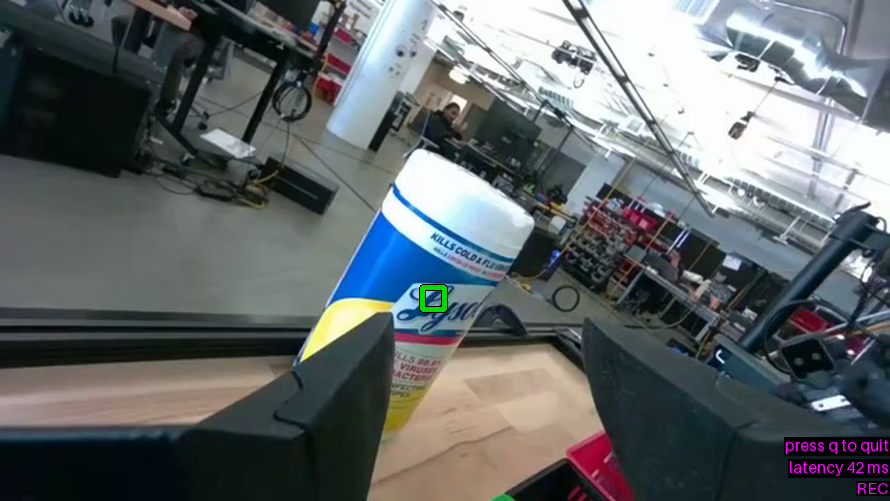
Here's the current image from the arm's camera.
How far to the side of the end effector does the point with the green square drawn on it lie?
left: 0.021 meters
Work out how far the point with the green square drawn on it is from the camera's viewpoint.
approximately 0.295 meters
